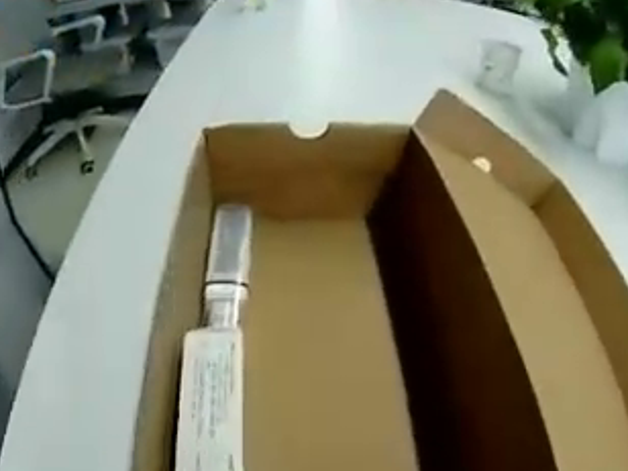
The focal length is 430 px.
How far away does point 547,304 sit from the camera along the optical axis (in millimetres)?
231

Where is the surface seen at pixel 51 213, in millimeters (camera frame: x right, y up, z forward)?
(-1090, 132, 1580)

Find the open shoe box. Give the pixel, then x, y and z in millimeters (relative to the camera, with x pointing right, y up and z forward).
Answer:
(317, 394), at (3, -92, 238)

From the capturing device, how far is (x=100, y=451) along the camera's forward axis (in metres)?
0.20

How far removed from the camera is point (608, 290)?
0.883ft

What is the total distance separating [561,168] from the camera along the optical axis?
481mm

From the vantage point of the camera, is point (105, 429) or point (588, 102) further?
point (588, 102)

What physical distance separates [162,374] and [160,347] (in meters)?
0.01

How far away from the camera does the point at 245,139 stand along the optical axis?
0.997 ft

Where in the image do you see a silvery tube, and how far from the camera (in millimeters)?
[229,247], 286 millimeters

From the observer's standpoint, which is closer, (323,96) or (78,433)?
(78,433)

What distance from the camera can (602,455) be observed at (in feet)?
0.52

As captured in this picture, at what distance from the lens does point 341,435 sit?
22.0cm

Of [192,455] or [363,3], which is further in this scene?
[363,3]

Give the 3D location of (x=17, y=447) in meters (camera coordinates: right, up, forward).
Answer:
(-0.182, -0.123, 0.194)

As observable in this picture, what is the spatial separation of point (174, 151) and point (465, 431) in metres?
0.39

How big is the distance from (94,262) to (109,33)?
8.183 ft

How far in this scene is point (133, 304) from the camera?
285 mm

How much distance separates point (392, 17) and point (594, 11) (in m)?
0.68
